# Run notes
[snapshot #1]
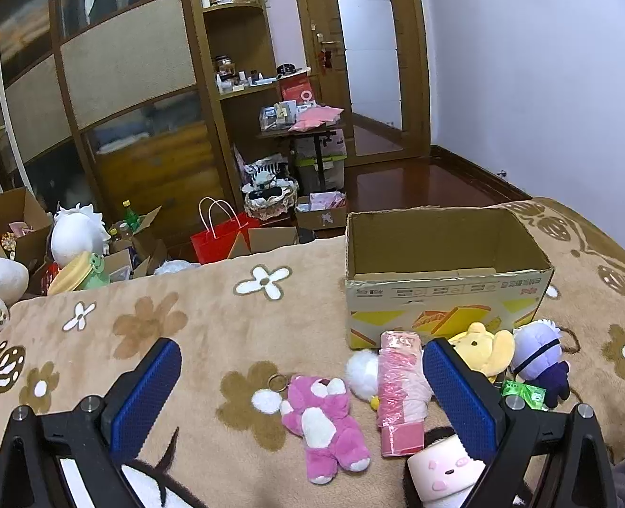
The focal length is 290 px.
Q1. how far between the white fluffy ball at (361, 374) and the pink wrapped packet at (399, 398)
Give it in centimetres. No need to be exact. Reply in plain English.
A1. As the crow flies, the white fluffy ball at (361, 374) to the pink wrapped packet at (399, 398) is 5 centimetres.

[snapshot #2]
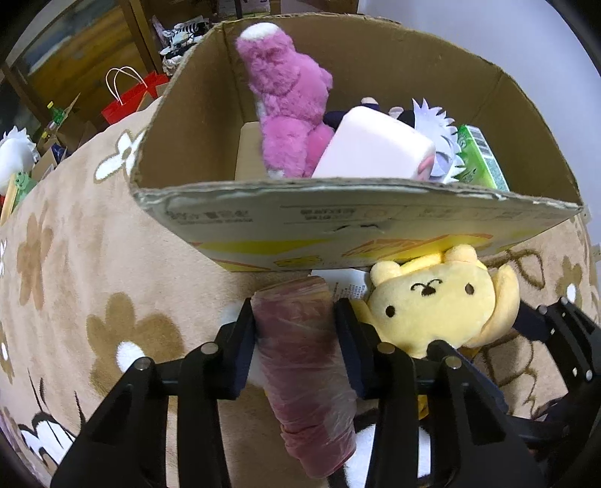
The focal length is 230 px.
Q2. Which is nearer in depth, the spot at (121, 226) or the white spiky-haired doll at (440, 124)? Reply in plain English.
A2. From the camera's viewpoint, the closer of the spot at (121, 226) and the white spiky-haired doll at (440, 124) is the white spiky-haired doll at (440, 124).

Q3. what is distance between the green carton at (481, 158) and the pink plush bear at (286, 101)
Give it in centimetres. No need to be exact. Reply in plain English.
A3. The direct distance between the green carton at (481, 158) and the pink plush bear at (286, 101) works out to 14 centimetres.

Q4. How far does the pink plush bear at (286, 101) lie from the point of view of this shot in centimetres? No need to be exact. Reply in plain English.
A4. Looking through the camera, the pink plush bear at (286, 101) is about 10 centimetres away.

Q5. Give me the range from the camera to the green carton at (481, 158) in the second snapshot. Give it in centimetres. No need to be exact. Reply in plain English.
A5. The green carton at (481, 158) in the second snapshot has a depth from the camera of 12 centimetres.

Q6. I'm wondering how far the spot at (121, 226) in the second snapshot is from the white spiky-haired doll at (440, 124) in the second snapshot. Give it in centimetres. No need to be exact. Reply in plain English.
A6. The spot at (121, 226) in the second snapshot lies at a distance from the white spiky-haired doll at (440, 124) in the second snapshot of about 28 centimetres.

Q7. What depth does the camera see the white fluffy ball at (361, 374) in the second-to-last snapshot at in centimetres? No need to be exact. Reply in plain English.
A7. The depth at the white fluffy ball at (361, 374) in the second-to-last snapshot is 28 centimetres.

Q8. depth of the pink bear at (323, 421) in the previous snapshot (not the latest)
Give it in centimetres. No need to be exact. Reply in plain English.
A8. The pink bear at (323, 421) in the previous snapshot (not the latest) is at a depth of 24 centimetres.

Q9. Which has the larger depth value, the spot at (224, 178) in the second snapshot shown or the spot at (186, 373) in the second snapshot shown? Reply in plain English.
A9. Between the spot at (224, 178) in the second snapshot shown and the spot at (186, 373) in the second snapshot shown, the more distant from the lens is the spot at (224, 178) in the second snapshot shown.

